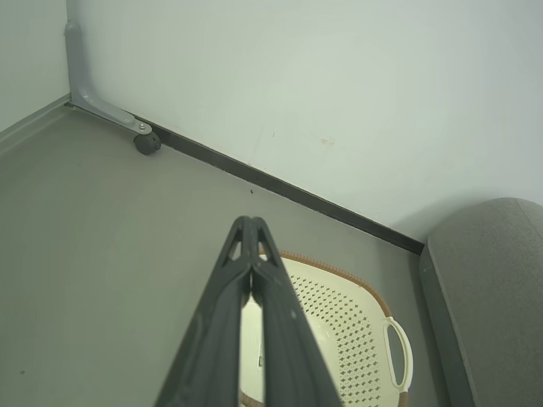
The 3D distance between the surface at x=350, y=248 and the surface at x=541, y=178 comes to 45.2 centimetres.
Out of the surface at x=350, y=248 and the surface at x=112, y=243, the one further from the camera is the surface at x=350, y=248.
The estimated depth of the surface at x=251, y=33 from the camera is 55.4 centimetres.
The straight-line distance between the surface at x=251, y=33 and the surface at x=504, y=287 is 69.2 centimetres.
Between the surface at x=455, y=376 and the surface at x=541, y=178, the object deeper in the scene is the surface at x=541, y=178.
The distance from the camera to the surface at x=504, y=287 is 53.1 centimetres.
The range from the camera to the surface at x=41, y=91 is 54.0 centimetres.
